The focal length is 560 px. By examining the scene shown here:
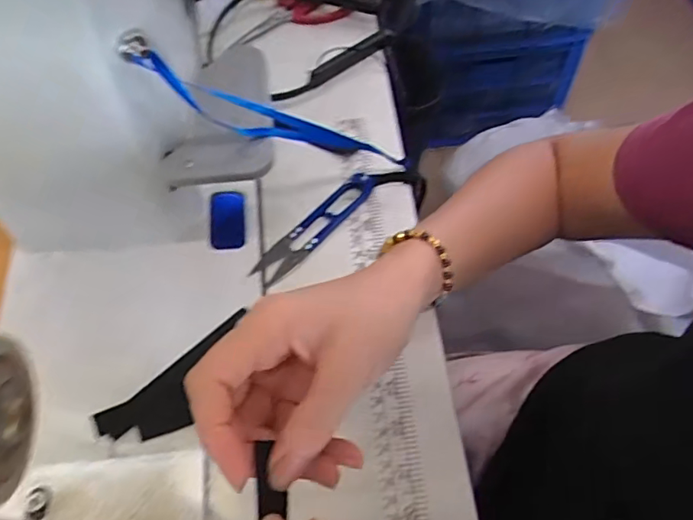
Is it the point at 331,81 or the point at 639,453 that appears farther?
the point at 331,81

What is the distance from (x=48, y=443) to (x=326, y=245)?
226 mm

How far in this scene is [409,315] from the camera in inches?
10.40

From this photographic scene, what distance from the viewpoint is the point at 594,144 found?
38.4 centimetres

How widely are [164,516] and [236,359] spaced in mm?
161

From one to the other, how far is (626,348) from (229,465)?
44.8 cm

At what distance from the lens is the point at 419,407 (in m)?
0.362

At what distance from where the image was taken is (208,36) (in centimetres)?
58.9

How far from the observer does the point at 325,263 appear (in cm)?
42.4

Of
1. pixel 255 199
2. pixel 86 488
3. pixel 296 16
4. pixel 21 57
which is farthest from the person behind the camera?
pixel 296 16

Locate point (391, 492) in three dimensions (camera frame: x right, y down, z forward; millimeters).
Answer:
(27, 141, 341)

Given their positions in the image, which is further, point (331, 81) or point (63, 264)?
point (331, 81)

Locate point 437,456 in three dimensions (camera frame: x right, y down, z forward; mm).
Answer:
(57, 122, 351)

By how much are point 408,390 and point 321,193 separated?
7.15 inches

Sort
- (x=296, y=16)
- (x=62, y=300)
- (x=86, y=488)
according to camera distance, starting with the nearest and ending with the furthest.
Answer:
(x=86, y=488) < (x=62, y=300) < (x=296, y=16)

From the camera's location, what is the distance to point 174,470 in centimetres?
33.9

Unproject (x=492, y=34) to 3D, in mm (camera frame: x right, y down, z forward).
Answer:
(351, -541, 1352)

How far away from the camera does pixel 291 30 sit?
22.68 inches

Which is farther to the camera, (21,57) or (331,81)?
(331,81)

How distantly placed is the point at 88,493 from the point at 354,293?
0.210 m

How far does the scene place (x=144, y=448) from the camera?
0.352 meters

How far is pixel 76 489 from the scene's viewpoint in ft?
1.090

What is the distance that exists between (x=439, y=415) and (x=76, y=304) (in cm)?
26.5
